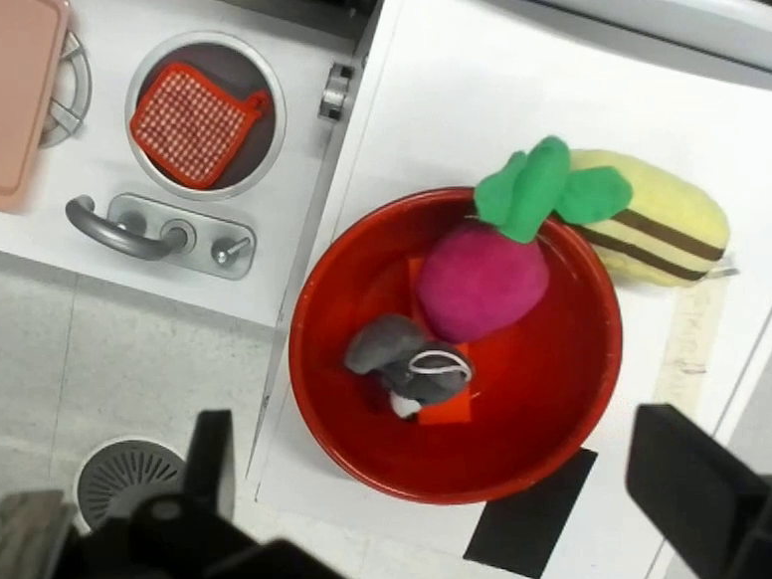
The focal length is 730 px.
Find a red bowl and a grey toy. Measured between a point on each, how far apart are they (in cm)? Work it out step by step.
Red bowl: pixel (540, 386), depth: about 39.3 cm
Grey toy: pixel (421, 366), depth: about 36.0 cm
Gap in the image plane: about 7.1 cm
Depth gap = 39.3 - 36.0 = 3.3 cm
Total distance = sqrt(gap in the image plane^2 + depth gap^2) = sqrt(7.1^2 + 3.3^2) = 7.8 cm
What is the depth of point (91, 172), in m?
0.772
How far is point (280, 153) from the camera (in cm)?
76.5
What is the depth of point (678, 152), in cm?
37.9
